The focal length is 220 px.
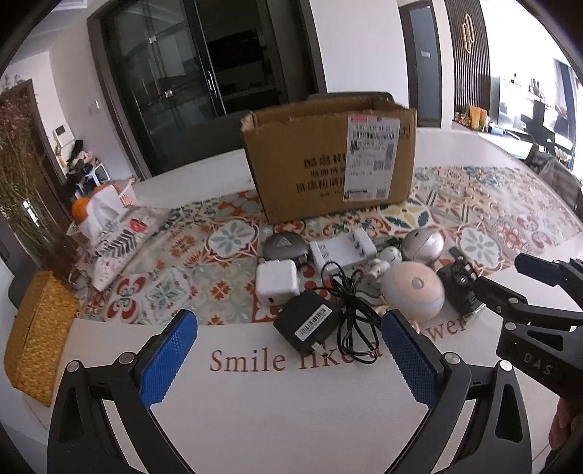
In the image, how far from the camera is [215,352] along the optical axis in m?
0.218

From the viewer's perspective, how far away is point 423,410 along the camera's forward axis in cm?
13.5

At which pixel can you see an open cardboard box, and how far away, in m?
[328, 160], 0.278 m

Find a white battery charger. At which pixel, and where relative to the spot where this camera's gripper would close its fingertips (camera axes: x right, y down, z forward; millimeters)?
[342,252], offset (68, -30, 147)

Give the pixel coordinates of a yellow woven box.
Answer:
(40, 328)

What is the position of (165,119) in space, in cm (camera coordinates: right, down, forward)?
(-96.1, -100.1, 133.4)

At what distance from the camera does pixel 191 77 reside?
44.84 inches

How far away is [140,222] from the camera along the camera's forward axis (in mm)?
374

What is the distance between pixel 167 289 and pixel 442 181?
53.8cm

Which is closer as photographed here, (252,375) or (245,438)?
(245,438)

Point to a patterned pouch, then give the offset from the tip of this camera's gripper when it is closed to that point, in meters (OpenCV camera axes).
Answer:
(120, 241), offset (-0.320, -0.048, 0.207)

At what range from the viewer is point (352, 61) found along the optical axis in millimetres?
1029

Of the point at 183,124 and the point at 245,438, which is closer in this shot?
the point at 245,438

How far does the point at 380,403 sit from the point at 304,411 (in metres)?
0.069

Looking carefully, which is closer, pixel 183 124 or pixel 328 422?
pixel 328 422

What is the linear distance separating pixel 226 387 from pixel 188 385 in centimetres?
4.6

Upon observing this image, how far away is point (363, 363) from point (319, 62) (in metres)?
1.549

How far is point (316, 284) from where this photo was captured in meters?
0.260

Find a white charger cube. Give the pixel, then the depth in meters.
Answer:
(277, 281), 0.238 meters

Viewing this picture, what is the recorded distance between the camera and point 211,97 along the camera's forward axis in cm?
126.4

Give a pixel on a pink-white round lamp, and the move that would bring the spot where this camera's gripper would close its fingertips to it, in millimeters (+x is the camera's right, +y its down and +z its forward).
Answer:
[415,288], offset (121, 4, 57)

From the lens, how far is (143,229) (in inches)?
14.88

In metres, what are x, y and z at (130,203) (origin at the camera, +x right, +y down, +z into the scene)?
(-0.447, -0.126, 0.509)
